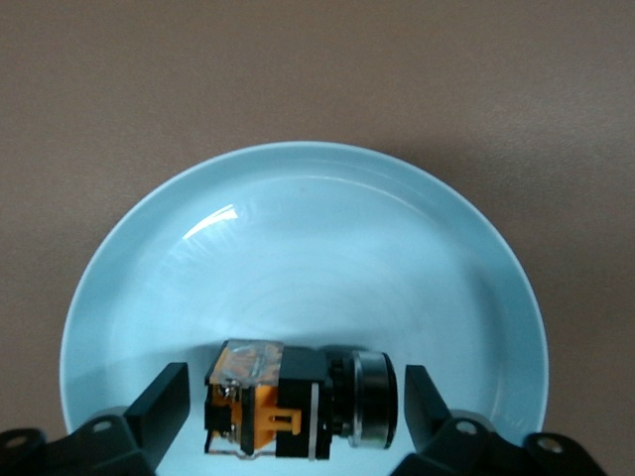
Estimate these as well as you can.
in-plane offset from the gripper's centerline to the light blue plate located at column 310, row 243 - 0.01 m right, then 0.06 m up
